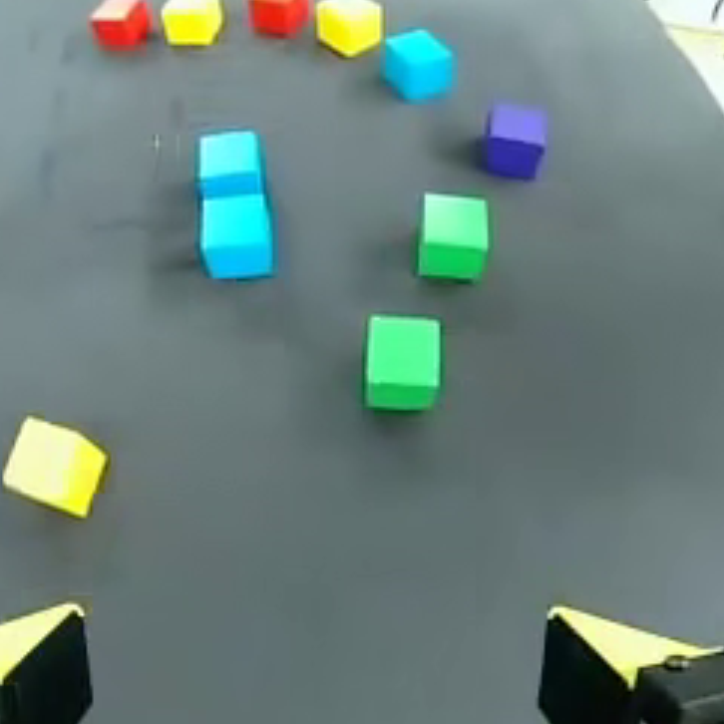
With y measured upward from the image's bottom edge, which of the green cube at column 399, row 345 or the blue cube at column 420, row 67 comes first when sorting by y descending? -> the blue cube
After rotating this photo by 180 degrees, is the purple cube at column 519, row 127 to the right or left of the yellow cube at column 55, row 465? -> left
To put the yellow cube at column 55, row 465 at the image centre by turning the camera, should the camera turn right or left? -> left
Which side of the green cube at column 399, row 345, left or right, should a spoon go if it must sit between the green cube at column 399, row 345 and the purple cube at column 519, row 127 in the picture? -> right
